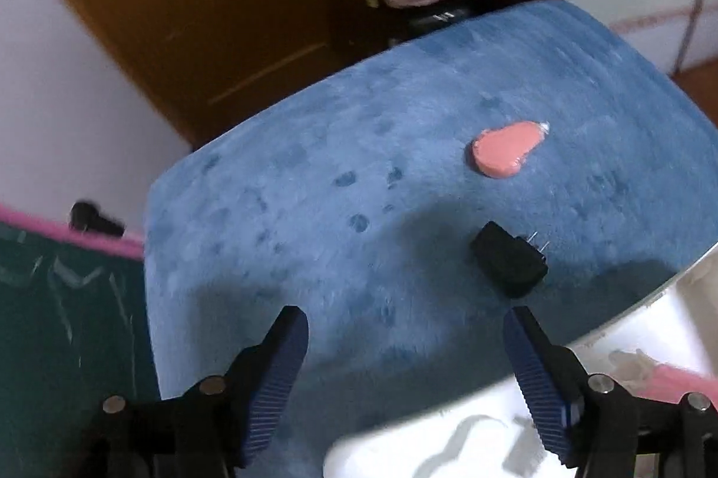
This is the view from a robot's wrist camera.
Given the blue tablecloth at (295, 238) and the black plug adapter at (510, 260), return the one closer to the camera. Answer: The black plug adapter.
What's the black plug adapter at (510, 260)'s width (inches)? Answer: Approx. 1.6 in.
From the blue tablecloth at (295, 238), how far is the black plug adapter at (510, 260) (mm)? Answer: Approx. 191 mm.
